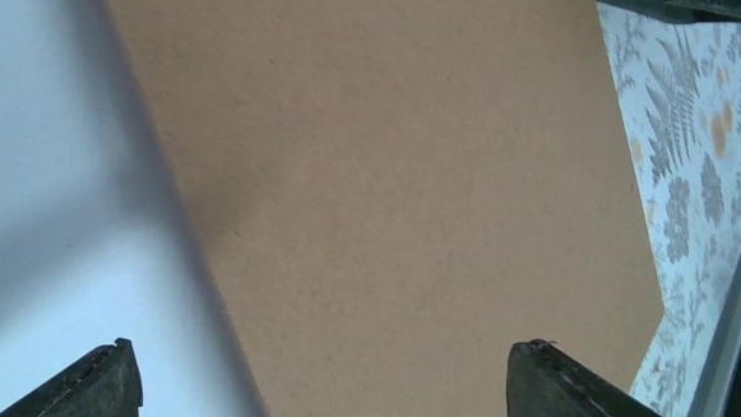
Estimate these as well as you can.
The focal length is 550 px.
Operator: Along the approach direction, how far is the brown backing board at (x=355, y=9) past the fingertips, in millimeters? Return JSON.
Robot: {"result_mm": 125}
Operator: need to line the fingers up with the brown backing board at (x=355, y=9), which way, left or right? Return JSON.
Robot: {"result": "right"}
